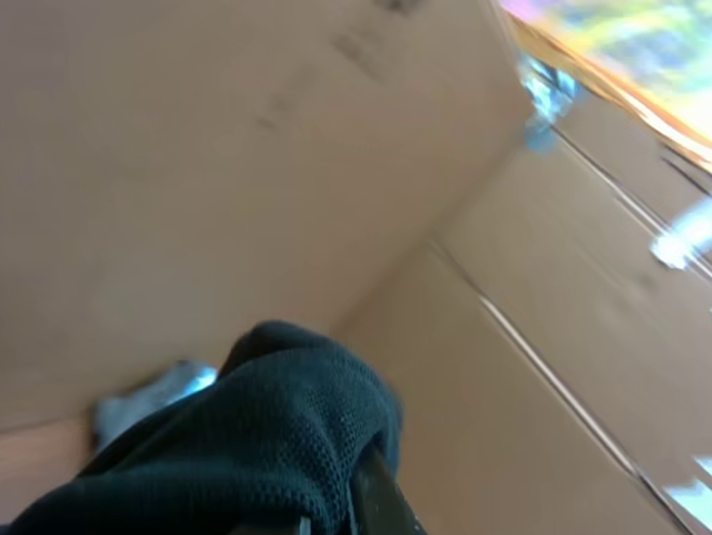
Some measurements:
How far from the spot at (450, 115) is the spot at (294, 210)? Use centimetres. -> Somewhere around 25.1 centimetres.
What's the depth of the spot at (501, 118) in this frame? Use centimetres. -> I'd estimate 79.4 centimetres.
Determine whether the spot at (294, 210) is positioned farther from the camera than the spot at (625, 468). Return a boolean. -> false
What's the straight distance from the spot at (657, 301) over to the spot at (553, 172)? Use centimetres. -> Close to 28.5 centimetres.
What's the depth of the spot at (657, 301) in this frame? Use centimetres. -> Roughly 86.4 centimetres from the viewpoint.
distance from camera to the spot at (273, 146)? Use centimetres. -> Looks like 49.7 centimetres.
Please determine how far apart the spot at (501, 118) and the spot at (625, 468) are. Use centimetres. -> My estimate is 63.4 centimetres.
The spot at (450, 115) or the spot at (553, 172), which one's closer? -> Should be the spot at (450, 115).
